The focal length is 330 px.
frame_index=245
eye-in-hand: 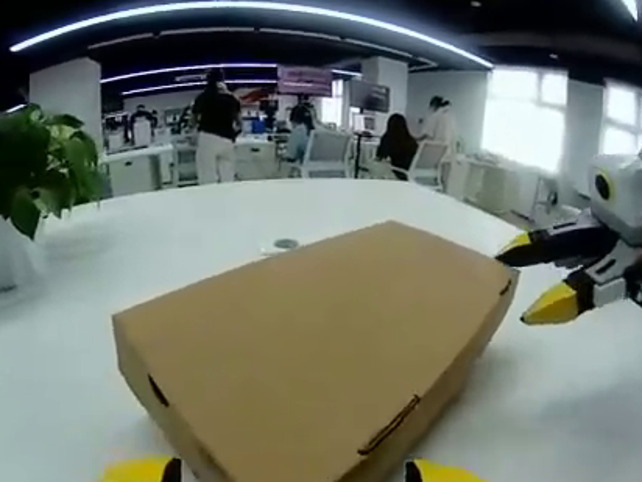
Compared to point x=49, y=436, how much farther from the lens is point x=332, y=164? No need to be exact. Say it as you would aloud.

Two hundred seventy-five centimetres

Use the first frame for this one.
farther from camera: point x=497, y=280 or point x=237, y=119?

Point x=237, y=119

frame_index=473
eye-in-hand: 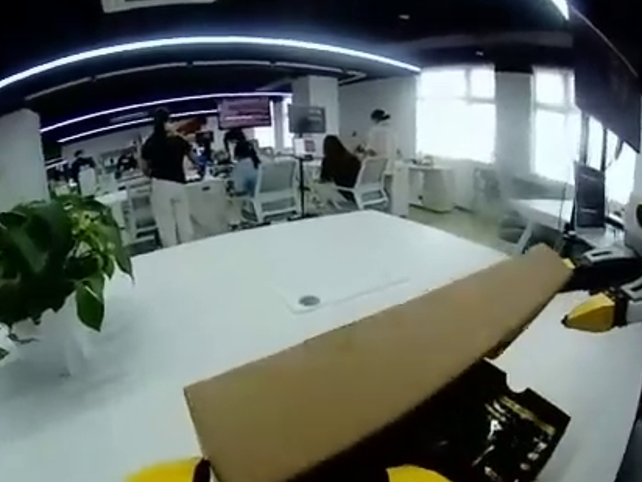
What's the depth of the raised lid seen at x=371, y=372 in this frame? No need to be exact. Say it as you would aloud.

Eleven centimetres

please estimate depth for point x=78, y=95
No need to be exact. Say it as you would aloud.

Four hundred twelve centimetres

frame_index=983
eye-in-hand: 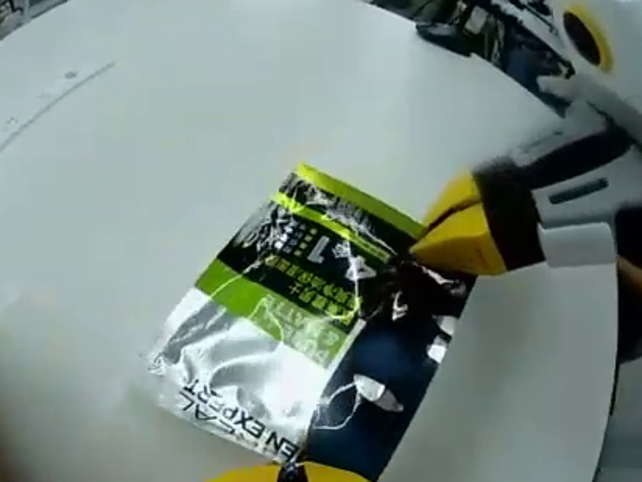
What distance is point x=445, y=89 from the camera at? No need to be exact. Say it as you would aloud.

Thirty-three centimetres

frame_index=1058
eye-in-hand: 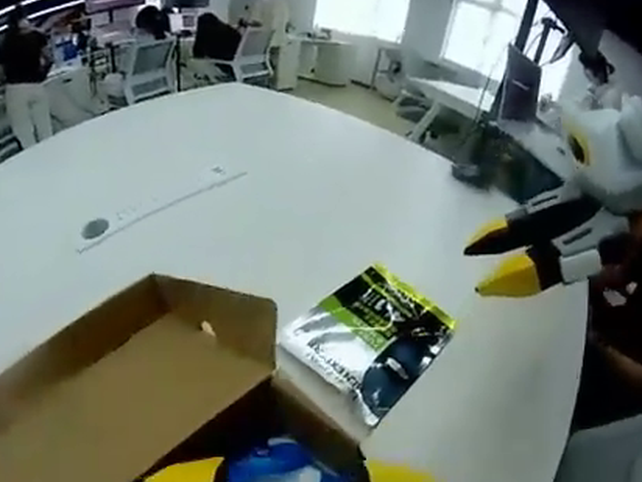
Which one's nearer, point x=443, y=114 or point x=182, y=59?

Point x=443, y=114

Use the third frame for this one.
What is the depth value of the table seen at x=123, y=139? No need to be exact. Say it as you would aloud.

Twenty centimetres

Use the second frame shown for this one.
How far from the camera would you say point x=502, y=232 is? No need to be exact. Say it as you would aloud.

Two hundred forty-eight centimetres

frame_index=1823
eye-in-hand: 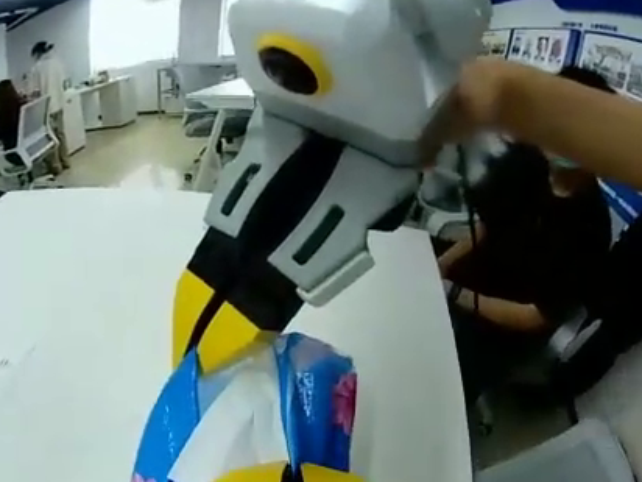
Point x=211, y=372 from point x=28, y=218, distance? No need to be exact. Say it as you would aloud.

Seventy-six centimetres

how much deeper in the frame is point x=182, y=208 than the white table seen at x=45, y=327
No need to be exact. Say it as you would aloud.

Twenty-eight centimetres

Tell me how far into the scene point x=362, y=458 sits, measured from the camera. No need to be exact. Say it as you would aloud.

Twenty-seven centimetres

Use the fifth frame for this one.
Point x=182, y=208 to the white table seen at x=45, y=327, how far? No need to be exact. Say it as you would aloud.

Thirty-five centimetres

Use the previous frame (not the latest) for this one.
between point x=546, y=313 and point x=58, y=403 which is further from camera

Point x=546, y=313

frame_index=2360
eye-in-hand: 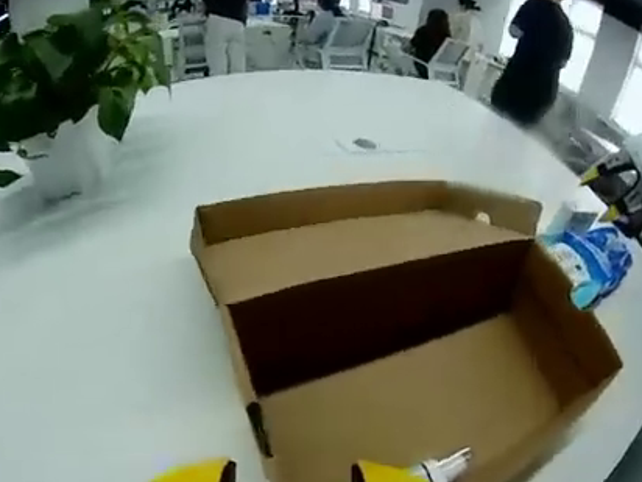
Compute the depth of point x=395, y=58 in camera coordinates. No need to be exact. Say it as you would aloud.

Two hundred seventy-six centimetres

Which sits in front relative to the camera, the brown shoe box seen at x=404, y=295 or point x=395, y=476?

Point x=395, y=476

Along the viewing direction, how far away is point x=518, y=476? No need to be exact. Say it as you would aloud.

Nineteen centimetres

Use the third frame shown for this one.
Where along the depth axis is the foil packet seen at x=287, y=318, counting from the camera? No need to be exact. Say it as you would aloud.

Thirteen centimetres

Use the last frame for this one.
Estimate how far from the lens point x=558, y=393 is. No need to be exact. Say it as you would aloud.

Twenty-four centimetres

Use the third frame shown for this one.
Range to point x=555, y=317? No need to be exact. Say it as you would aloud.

Nineteen centimetres

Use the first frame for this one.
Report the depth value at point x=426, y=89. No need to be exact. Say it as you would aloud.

Five hundred fifty-one centimetres

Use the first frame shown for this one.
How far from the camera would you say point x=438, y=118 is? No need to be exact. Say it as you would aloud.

Three hundred twenty-four centimetres

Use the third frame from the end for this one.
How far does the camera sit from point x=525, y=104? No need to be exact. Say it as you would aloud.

Eighty centimetres

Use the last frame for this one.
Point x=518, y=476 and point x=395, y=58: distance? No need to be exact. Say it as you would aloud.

Three hundred twenty-nine centimetres

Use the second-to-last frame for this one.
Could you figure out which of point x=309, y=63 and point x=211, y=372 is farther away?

Point x=211, y=372

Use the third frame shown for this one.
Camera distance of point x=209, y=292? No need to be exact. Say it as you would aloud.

Fourteen centimetres

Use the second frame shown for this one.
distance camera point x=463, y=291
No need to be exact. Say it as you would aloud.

Sixteen centimetres

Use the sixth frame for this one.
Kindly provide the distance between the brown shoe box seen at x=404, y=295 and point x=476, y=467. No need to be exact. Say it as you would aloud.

Fifteen centimetres

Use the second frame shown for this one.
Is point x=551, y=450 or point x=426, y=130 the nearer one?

Point x=551, y=450

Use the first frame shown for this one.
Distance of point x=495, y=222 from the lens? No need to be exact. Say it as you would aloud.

Eighty-four centimetres

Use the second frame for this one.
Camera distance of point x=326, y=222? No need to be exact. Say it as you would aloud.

One hundred twenty-two centimetres

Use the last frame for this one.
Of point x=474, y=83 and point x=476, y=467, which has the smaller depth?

Point x=476, y=467

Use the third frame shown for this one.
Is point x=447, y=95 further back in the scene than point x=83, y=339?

Yes

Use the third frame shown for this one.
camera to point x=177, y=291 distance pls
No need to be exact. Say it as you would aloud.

Fifteen centimetres

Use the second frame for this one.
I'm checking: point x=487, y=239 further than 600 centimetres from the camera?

No

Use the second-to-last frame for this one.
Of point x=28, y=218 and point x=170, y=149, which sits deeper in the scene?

Point x=170, y=149

